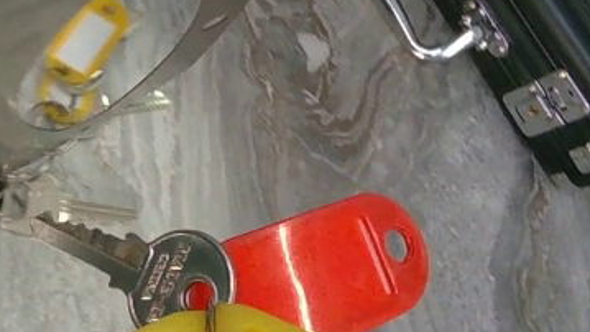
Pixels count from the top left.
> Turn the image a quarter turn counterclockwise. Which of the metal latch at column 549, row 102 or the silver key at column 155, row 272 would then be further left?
the metal latch
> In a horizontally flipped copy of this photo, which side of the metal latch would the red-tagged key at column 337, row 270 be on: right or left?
right
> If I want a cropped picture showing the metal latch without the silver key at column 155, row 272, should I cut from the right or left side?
left
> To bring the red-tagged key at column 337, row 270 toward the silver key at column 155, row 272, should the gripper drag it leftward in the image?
yes
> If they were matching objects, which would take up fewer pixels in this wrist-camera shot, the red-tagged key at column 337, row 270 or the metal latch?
the metal latch
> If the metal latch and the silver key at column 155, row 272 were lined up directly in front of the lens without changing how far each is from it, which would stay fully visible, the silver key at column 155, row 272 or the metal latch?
the silver key
